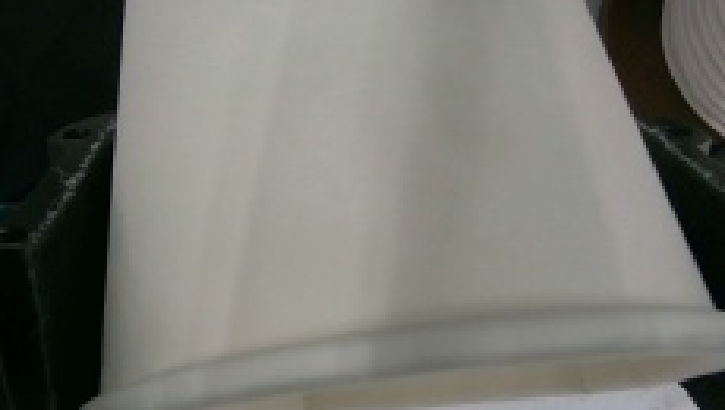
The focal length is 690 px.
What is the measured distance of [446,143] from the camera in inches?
2.63

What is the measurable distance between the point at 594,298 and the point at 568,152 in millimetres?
16

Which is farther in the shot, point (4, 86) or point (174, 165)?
point (4, 86)

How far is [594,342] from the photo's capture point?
61mm

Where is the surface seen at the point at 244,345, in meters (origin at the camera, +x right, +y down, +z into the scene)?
(-0.010, 0.012, 0.060)

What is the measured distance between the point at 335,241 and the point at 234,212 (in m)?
0.011

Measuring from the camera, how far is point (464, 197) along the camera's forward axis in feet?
0.211

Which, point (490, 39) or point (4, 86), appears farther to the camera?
point (4, 86)

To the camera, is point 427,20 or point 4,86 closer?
point 427,20

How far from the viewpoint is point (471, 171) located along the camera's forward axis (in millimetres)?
66

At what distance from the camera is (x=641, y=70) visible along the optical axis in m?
0.200

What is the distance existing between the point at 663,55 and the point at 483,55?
0.149 metres

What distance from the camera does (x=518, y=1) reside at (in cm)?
7.8

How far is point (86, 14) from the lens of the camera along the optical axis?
337mm

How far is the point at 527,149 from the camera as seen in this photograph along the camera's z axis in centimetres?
6.9

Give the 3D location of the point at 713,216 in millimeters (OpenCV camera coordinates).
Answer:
(42, 1, 86)

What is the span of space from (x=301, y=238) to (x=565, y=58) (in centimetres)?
3.7

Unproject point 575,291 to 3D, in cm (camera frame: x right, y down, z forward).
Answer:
(1.9, 0.8, 6.3)

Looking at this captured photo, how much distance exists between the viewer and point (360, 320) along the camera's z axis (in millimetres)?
59

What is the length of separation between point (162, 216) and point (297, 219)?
1.6 centimetres
